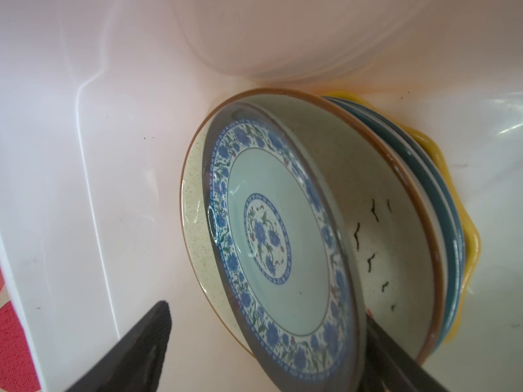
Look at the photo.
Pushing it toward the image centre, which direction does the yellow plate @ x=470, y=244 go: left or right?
left
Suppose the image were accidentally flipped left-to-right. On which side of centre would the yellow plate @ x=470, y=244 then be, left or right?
left
